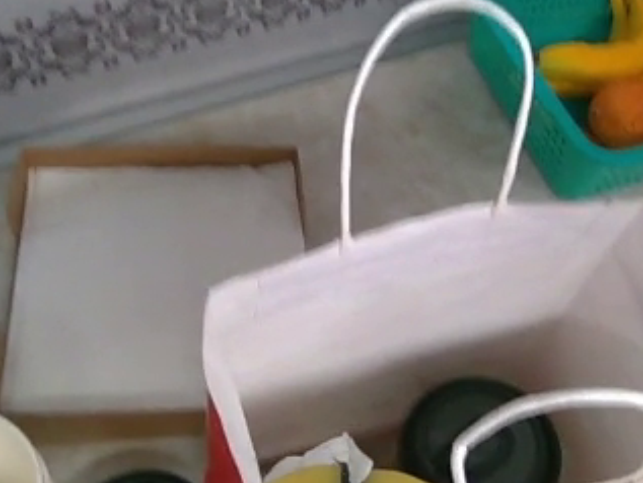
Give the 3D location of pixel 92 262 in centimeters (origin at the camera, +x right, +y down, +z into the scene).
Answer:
(-16.3, 1.5, 57.5)

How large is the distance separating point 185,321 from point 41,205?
0.472 ft

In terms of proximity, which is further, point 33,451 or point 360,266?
point 33,451

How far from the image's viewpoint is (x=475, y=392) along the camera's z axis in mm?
452

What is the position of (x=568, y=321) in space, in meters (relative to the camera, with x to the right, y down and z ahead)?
(0.140, 0.045, 0.447)

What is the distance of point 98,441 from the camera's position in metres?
0.539

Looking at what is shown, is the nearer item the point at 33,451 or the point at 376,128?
the point at 33,451

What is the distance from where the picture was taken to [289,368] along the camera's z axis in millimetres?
406

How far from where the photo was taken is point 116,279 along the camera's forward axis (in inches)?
22.46

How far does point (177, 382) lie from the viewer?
1.747 ft

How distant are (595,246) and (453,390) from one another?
0.118m

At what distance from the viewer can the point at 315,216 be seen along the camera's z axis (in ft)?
2.163

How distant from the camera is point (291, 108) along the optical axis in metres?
0.720

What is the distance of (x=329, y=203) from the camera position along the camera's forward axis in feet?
2.190

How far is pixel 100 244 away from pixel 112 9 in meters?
0.189

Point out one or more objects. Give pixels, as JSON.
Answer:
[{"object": "takeout coffee", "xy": [479, 439]}, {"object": "wrapped straw", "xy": [309, 461]}]

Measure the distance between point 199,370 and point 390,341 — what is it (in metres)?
0.164

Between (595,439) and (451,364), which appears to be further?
(451,364)
